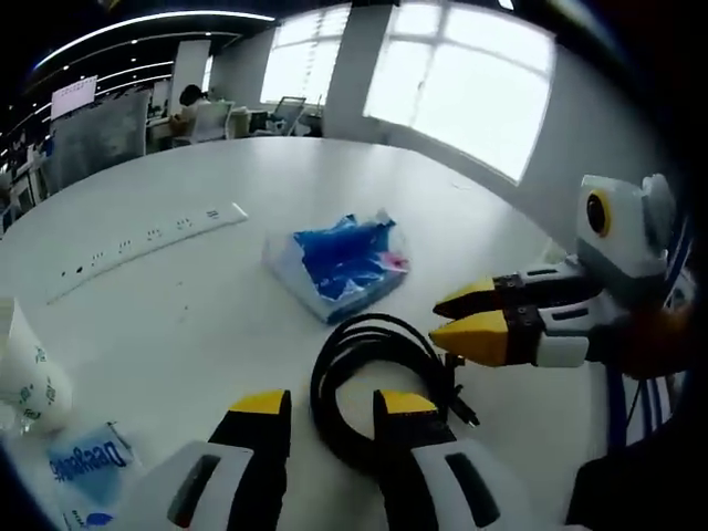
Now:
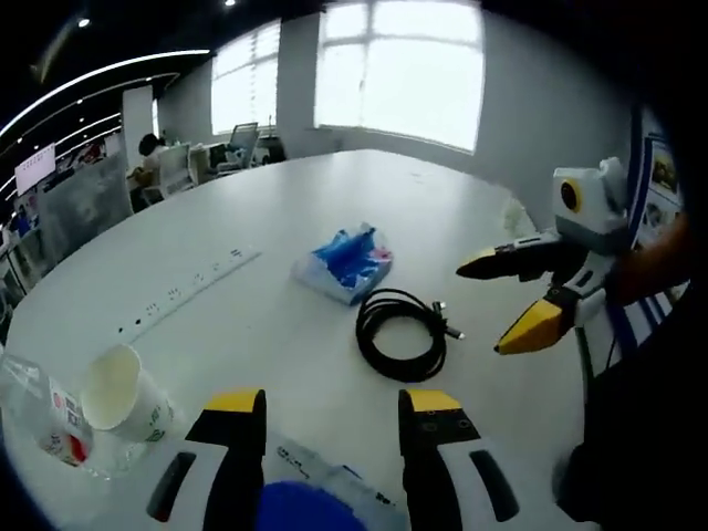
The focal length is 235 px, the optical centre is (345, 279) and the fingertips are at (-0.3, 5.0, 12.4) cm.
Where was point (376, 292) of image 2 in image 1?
[367, 317]
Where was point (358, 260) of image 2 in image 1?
[361, 260]
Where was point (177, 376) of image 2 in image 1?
[80, 352]
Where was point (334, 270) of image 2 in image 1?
[314, 266]
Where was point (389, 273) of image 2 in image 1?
[399, 289]
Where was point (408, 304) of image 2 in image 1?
[409, 344]
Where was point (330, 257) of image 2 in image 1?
[313, 245]
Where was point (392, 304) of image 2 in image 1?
[385, 338]
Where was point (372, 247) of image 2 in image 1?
[385, 247]
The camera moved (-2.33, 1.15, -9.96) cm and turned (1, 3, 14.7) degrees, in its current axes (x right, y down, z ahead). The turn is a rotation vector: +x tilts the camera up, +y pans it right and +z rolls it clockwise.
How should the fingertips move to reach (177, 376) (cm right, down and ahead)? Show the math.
Same point in image 1: (80, 352)
Lens distortion: too large to triangulate
Depth ≈ 19.3 cm
Right of the camera ≈ -18.4 cm
Down from the camera ≈ 10.7 cm
From the fingertips = (right, down, depth) - fingertips = (-18.4, 10.7, 19.3) - (-0.3, 5.0, 12.4) = (-18.1, 5.7, 6.9) cm
Between the fingers? no
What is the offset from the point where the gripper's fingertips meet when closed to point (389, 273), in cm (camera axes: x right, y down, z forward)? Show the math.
Same point in image 1: (399, 289)
Lens distortion: small
Corrected for the turn = (399, 289) rotated by (-1, -3, -14.7) degrees = (388, 281)
Parallax in y = 281 - 273 = 8 px, too small to triangulate
Depth ≈ 33.0 cm
Right of the camera ≈ 6.4 cm
Down from the camera ≈ -0.8 cm
From the fingertips = (right, down, depth) - fingertips = (6.4, -0.8, 33.0) - (-0.3, 5.0, 12.4) = (6.7, -5.8, 20.6) cm
Between the fingers? no
